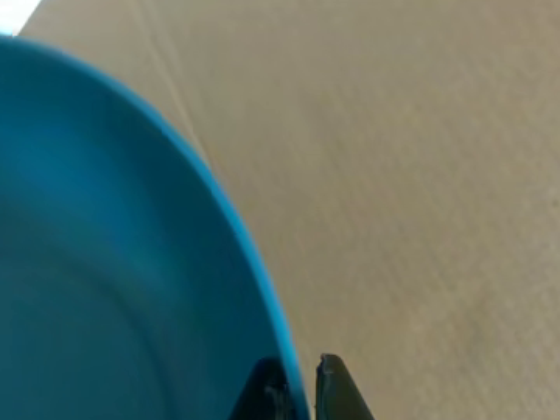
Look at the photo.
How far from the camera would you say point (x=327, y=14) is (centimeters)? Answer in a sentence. Along the camera's viewing axis, point (x=327, y=14) is 22.5 cm out.
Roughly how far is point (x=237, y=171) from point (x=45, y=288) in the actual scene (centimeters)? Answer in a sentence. The real-world distance between point (x=237, y=171) and point (x=45, y=288) is approximately 12.6 cm.
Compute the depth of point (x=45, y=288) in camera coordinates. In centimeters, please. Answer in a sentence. The distance from the camera to point (x=45, y=288) is 14.7 cm.
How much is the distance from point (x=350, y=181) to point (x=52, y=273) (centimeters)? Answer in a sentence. The Euclidean distance from point (x=350, y=181) to point (x=52, y=273) measures 12.5 cm.
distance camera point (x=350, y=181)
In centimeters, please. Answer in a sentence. From the lens, point (x=350, y=181) is about 22.0 cm away.
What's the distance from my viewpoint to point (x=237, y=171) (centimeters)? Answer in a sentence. Measured from the camera, point (x=237, y=171) is 25.6 cm away.
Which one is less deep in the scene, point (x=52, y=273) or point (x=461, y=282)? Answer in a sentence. Looking at point (x=52, y=273) and point (x=461, y=282), what sits nearer the lens is point (x=52, y=273).
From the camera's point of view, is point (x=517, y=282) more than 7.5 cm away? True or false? True.
